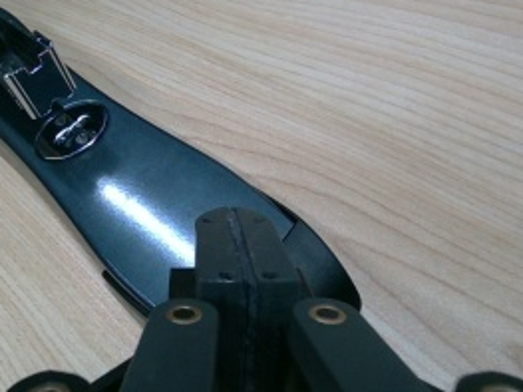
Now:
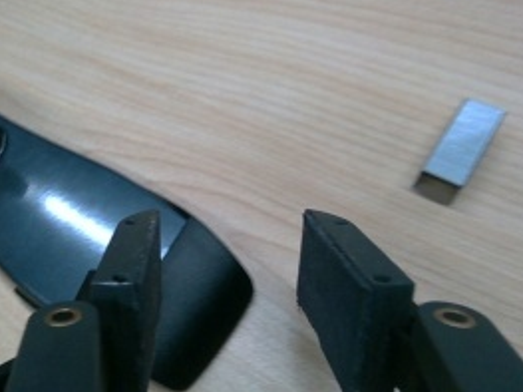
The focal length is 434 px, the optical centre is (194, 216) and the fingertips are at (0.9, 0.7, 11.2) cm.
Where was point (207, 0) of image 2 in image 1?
out of view
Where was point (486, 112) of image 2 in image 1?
out of view
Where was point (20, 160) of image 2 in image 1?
[120, 140]
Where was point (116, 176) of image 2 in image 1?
[218, 166]
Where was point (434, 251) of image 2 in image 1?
out of view
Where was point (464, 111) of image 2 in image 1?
out of view
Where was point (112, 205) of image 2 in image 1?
[213, 198]
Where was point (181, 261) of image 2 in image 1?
[289, 264]
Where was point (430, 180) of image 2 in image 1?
out of view
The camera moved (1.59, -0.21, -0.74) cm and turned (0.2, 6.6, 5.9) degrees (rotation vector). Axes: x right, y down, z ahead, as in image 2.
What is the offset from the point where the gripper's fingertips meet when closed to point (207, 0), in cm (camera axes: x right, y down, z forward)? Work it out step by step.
Match in image 1: out of view, so can't triangulate
Estimated depth ≈ 20.5 cm
Right of the camera = (x − centre x) × depth ÷ focal length = (207 − 194) × 20.5 ÷ 434 = 0.6 cm
Down from the camera = (y − centre y) × depth ÷ focal length = (0 − 216) × 20.5 ÷ 434 = -10.2 cm
Offset = (right, down, depth) − fingertips = (0.6, -10.2, 20.5) − (0.9, 0.7, 11.2) = (-0.3, -10.9, 9.3) cm
Between the fingers? no
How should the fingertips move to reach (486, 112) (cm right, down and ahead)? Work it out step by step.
Match in image 1: out of view, so can't triangulate
Estimated depth ≈ 13.8 cm
Right of the camera = (x − centre x) × depth ÷ focal length = (486 − 194) × 13.8 ÷ 434 = 9.3 cm
Down from the camera = (y − centre y) × depth ÷ focal length = (112 − 216) × 13.8 ÷ 434 = -3.3 cm
Offset = (right, down, depth) − fingertips = (9.3, -3.3, 13.8) − (0.9, 0.7, 11.2) = (8.4, -4.0, 2.6) cm
Between the fingers? no
